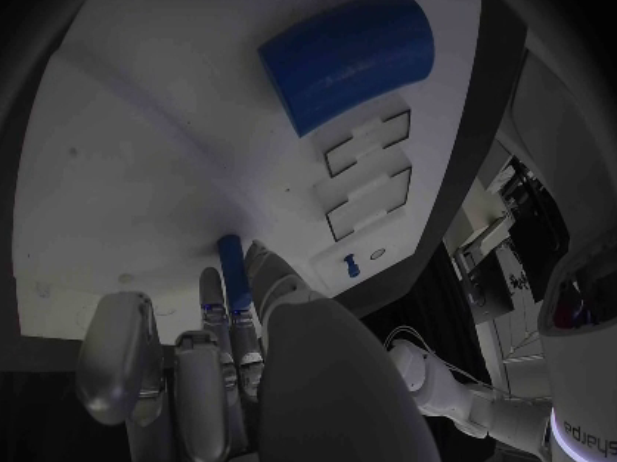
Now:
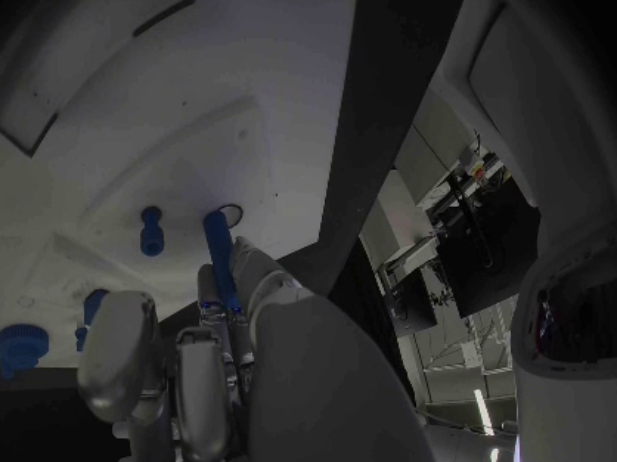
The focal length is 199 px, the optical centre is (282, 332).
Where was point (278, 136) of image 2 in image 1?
[407, 215]
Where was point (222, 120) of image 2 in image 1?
[390, 217]
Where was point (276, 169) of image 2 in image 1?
[403, 226]
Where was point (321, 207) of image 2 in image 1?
[419, 235]
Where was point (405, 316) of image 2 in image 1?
[483, 301]
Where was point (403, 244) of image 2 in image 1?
[477, 226]
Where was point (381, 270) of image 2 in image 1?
[457, 254]
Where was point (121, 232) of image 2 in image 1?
[331, 262]
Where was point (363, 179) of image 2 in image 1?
[444, 216]
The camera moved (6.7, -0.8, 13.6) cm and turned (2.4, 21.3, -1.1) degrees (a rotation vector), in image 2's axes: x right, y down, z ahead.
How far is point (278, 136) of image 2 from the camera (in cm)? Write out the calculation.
Same point in image 1: (407, 215)
Lens distortion: too large to triangulate
Depth ≈ 9.1 cm
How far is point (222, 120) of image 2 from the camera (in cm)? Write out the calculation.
Same point in image 1: (390, 217)
Lens distortion: too large to triangulate
Depth ≈ 6.8 cm
